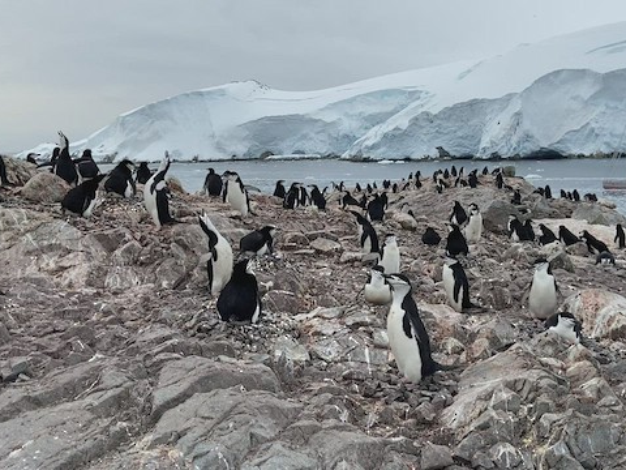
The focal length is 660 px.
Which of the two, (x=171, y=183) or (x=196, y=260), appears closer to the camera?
(x=196, y=260)

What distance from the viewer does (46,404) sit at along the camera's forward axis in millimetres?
4197

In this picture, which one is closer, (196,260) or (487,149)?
(196,260)

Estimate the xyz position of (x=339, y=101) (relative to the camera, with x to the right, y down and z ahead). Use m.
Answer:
(2.57, -12.79, 62.92)

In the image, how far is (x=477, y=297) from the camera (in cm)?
795

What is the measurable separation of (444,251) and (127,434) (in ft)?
23.5

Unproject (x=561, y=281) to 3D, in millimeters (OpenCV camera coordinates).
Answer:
(3566, 665, 9287)

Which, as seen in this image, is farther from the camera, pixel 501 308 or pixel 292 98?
pixel 292 98

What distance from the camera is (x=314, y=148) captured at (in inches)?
2554

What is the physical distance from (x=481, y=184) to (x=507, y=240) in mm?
7938

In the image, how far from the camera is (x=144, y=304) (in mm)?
6516

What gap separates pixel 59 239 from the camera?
25.0 ft

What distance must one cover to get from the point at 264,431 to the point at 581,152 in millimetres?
52402

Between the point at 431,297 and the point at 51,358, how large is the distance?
4.22 metres

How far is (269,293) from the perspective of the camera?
21.8 ft

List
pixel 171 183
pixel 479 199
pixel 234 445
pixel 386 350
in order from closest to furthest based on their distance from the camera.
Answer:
pixel 234 445 → pixel 386 350 → pixel 171 183 → pixel 479 199

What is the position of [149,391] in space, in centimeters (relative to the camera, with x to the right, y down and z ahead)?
(-104, 99, 425)

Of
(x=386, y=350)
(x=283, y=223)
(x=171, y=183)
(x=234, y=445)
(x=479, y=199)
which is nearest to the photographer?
(x=234, y=445)

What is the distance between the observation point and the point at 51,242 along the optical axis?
7.55 m

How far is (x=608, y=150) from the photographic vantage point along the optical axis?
49.6m

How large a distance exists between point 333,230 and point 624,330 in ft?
19.0

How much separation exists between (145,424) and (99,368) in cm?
79

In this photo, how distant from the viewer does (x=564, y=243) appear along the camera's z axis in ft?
43.8
